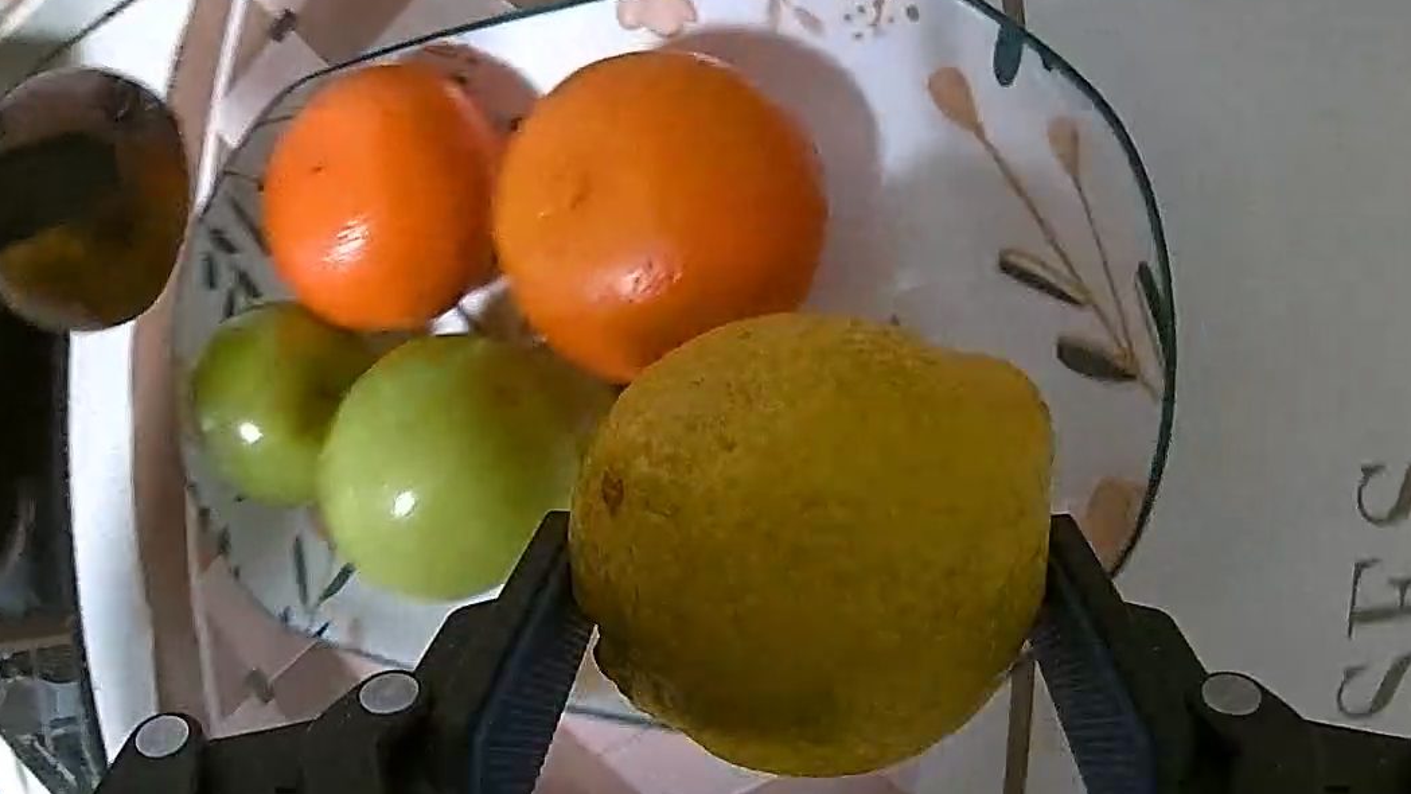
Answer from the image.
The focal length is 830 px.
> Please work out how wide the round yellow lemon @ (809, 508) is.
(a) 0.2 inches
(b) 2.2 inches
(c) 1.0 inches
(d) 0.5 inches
(b)
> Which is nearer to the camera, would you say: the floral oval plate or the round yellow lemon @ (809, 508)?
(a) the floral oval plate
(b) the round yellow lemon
(b)
